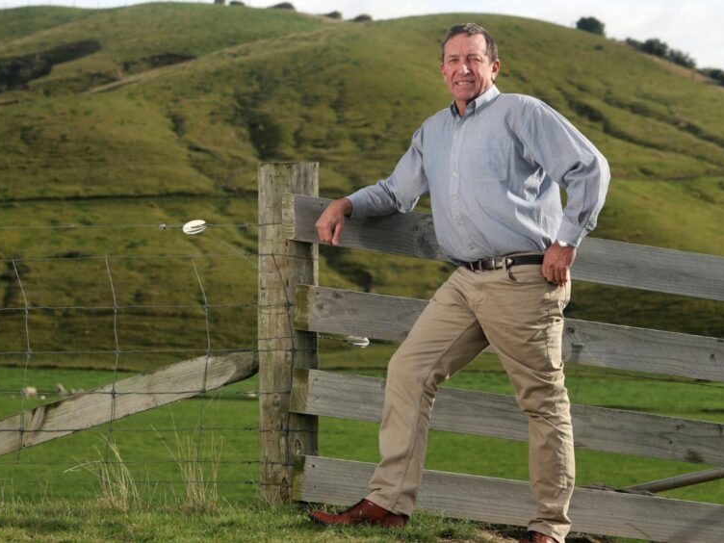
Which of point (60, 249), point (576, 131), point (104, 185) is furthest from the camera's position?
point (104, 185)

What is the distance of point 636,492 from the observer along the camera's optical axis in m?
6.07

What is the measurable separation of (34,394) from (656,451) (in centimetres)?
2023

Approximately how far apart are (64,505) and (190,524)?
2.91 feet

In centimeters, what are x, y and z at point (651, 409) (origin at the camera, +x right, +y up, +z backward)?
(724, -346, -2728)

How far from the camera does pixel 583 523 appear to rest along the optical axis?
5.67 metres

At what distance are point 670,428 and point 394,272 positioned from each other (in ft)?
165

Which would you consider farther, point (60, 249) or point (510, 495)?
point (60, 249)

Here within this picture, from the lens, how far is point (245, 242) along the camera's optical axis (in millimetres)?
55858

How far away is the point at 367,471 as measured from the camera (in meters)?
5.64

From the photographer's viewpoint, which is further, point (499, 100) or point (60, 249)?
point (60, 249)

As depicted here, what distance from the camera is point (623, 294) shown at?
52763 millimetres

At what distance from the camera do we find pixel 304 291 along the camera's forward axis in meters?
5.68

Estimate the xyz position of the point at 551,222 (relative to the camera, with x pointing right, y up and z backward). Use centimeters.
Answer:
(85, 22, -492)

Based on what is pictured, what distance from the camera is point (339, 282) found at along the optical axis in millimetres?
53520

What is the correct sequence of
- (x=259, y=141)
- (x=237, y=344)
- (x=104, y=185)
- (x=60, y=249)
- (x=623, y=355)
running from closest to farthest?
(x=623, y=355) < (x=237, y=344) < (x=60, y=249) < (x=104, y=185) < (x=259, y=141)

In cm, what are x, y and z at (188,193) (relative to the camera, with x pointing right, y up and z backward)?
(-1043, 465, -6468)

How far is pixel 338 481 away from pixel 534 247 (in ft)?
5.62

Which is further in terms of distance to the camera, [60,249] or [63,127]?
[63,127]

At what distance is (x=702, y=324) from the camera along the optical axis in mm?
48831

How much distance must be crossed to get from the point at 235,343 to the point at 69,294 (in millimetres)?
8966

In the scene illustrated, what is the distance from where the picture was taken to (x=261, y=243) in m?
5.92

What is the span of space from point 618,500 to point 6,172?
65.5 meters
